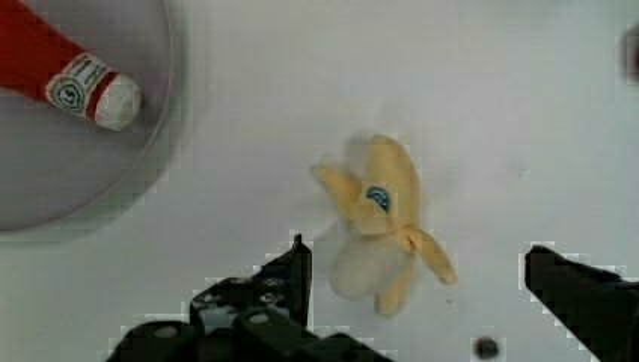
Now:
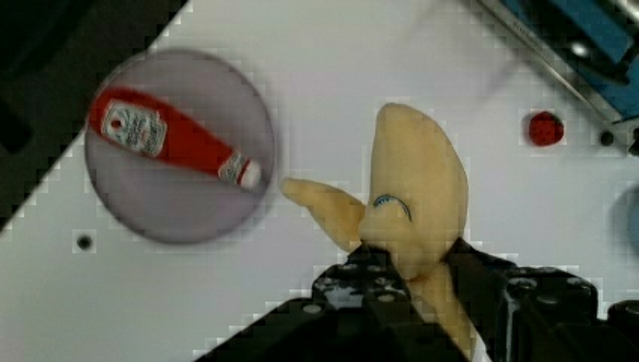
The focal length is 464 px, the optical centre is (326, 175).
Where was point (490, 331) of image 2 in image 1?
on the gripper
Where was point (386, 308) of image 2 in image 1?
on the gripper
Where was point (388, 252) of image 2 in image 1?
on the gripper
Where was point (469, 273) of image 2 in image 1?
on the gripper
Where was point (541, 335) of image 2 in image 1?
on the gripper
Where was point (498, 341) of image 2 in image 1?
on the gripper
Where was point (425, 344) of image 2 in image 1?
on the gripper
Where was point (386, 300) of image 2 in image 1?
on the gripper
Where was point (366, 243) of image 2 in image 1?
on the gripper
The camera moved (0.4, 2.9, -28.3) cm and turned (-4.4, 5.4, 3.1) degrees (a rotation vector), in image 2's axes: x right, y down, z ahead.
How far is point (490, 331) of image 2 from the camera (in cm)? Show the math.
Match in image 1: it moves with the camera, so can't triangulate
Estimated depth ~ 14.1 cm
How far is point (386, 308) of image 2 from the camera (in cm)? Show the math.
Match in image 1: it moves with the camera, so can't triangulate
Estimated depth ~ 10.8 cm
